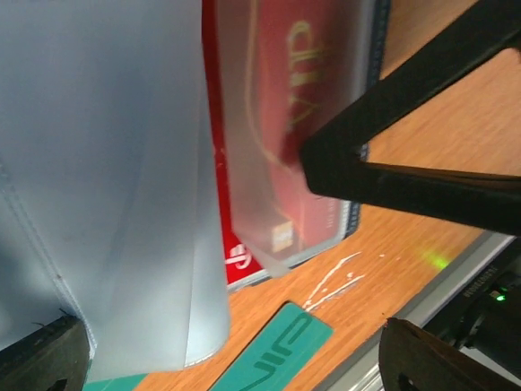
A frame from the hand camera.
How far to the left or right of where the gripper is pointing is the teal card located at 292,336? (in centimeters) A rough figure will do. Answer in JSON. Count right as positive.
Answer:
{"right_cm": 3}
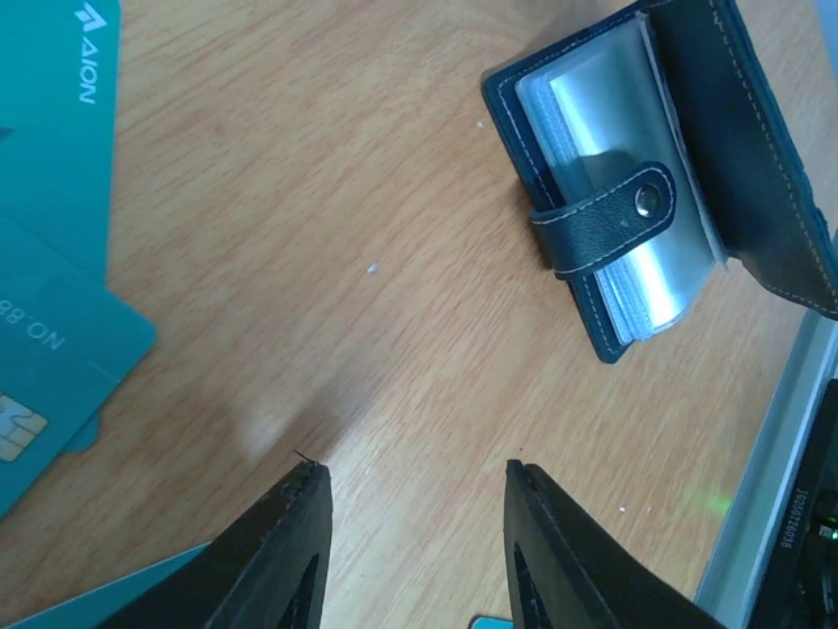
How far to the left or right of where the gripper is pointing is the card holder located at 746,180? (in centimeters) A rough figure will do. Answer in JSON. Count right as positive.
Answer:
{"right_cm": 9}
